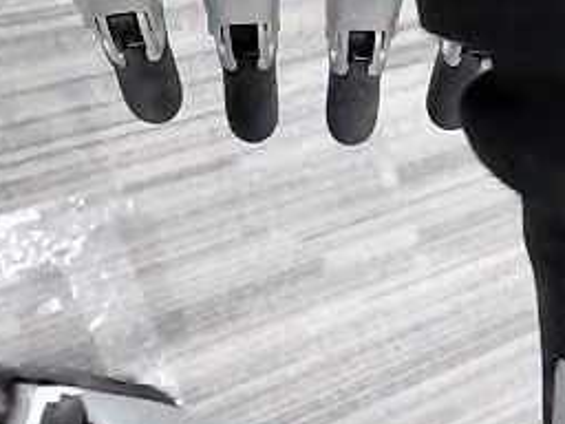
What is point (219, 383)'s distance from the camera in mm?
587

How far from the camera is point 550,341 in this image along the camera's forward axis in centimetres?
7.7

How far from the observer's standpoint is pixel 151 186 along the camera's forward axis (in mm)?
592

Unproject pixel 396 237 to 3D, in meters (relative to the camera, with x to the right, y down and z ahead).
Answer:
(0.113, 0.026, 0.657)

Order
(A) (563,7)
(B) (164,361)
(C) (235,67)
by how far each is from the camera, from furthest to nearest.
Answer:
(B) (164,361), (C) (235,67), (A) (563,7)

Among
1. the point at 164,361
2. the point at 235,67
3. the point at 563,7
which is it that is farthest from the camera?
the point at 164,361

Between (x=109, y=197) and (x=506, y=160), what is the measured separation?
541 mm

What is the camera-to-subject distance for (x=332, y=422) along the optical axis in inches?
24.17

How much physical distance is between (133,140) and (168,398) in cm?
22.5

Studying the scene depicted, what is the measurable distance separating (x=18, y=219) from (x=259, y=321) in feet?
0.716

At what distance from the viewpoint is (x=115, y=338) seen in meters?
0.568

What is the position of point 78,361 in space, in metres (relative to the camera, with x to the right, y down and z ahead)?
(-0.171, 0.126, 0.559)

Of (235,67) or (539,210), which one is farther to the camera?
(235,67)

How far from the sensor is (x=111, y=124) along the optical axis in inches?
23.23

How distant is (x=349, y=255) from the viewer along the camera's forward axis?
2.100 ft

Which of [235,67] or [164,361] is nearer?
[235,67]

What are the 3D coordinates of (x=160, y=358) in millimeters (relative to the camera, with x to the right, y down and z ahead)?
(-107, 129, 576)

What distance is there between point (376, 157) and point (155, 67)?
501 mm

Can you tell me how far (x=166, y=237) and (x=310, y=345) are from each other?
165 mm

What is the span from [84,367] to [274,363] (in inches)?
6.51

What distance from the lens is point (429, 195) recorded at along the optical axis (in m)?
0.674

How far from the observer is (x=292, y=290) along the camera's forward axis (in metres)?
0.618
